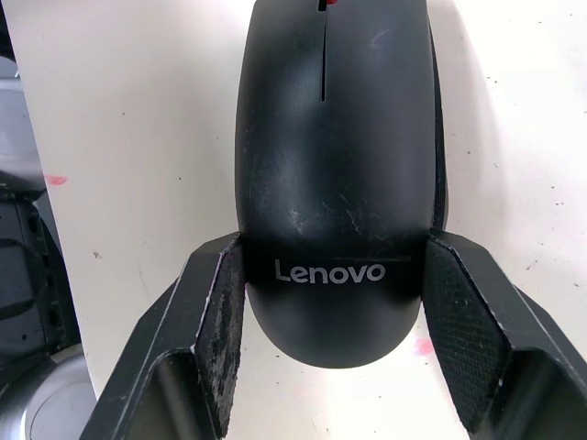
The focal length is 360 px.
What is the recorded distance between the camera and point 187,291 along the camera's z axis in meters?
0.065

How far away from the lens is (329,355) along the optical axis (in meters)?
0.088

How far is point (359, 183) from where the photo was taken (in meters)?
0.081

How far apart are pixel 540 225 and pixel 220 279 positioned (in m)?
0.102

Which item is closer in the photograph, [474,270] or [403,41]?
[474,270]

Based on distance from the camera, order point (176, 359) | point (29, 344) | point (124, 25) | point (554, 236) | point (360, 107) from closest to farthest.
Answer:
point (176, 359) < point (360, 107) < point (554, 236) < point (124, 25) < point (29, 344)

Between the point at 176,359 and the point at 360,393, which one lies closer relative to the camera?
the point at 176,359

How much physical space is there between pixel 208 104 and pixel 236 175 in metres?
0.049

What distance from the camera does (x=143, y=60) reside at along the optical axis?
13.6 centimetres

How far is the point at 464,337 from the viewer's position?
0.067 meters

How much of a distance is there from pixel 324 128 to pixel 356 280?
3.6cm

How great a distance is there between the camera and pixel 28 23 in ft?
0.471

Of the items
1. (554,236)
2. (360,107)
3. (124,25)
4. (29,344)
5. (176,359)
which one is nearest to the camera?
(176,359)

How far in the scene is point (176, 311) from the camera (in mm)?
61

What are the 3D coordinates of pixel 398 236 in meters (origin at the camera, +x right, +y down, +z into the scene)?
(0.024, 0.005, 0.082)

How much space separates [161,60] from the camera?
0.134m

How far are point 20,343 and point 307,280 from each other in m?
0.274

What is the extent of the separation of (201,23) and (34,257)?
248 millimetres

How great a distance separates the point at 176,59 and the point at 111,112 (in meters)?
0.033

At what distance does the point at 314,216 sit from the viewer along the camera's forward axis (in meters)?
0.082

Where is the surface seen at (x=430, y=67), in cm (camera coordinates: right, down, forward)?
(3.5, -3.9, 9.4)

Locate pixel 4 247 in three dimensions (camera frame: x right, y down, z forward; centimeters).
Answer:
(-21.5, 2.4, 26.0)

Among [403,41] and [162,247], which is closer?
[403,41]
